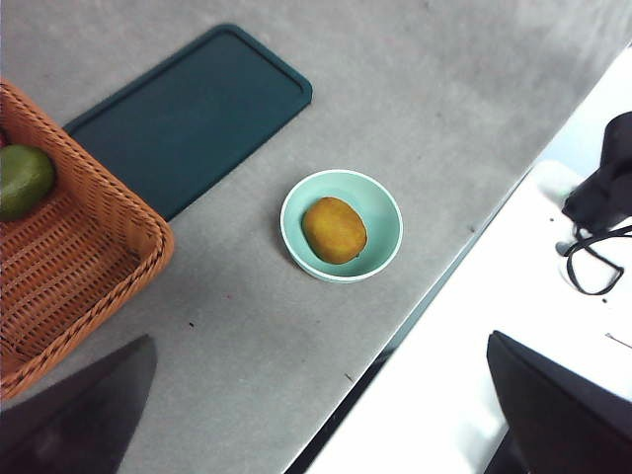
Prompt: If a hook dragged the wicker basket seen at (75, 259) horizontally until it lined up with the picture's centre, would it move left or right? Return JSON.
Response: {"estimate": "right"}

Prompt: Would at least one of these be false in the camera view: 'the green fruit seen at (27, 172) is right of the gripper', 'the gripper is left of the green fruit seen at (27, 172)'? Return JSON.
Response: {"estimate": "yes"}

